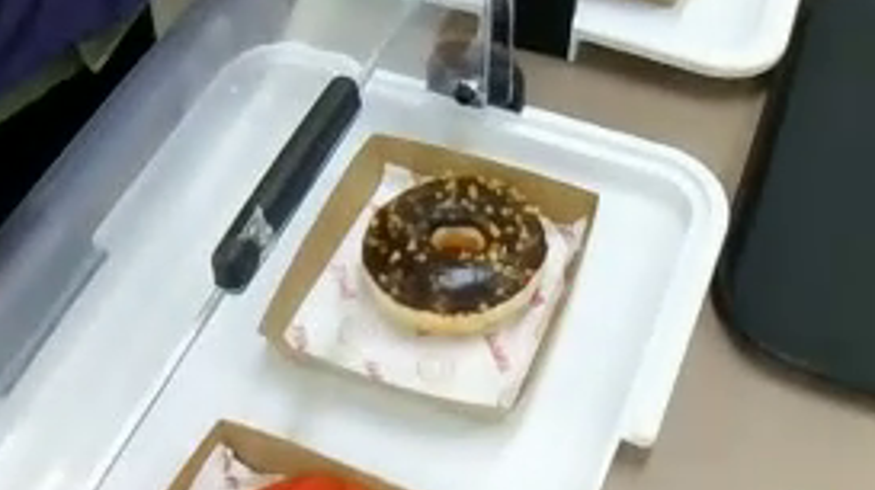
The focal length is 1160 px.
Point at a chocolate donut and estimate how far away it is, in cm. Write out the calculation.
Location: (456, 248)
Edge pixels: (363, 254), (546, 254)
Size in the image = 546 - 363 = 183 px
Real size ≈ 9.1 cm
Distance = focal length × real size / size in the image = 1160 × 9.1 / 183 = 57.7 cm
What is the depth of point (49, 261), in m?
0.564
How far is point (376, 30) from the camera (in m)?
0.691
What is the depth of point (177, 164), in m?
0.633
